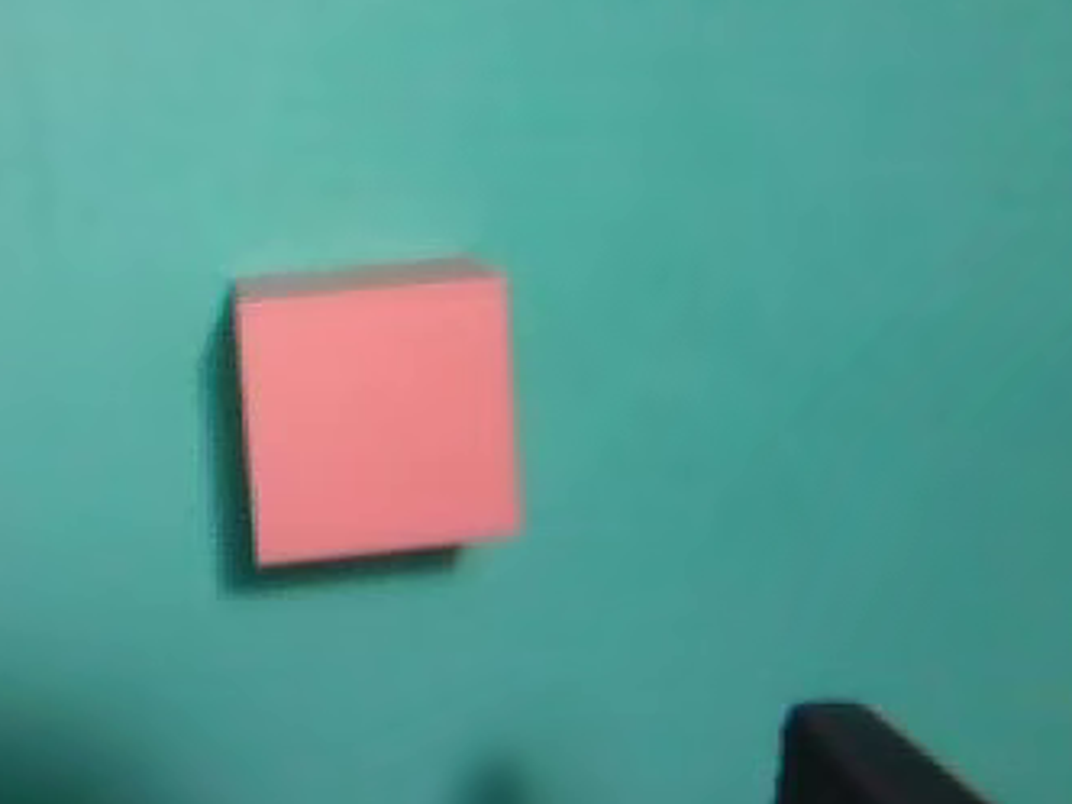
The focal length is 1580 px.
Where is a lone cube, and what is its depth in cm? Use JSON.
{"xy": [379, 414], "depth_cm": 18.4}
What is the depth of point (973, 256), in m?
0.216
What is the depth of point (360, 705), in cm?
21.5
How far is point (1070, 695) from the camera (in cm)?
22.4
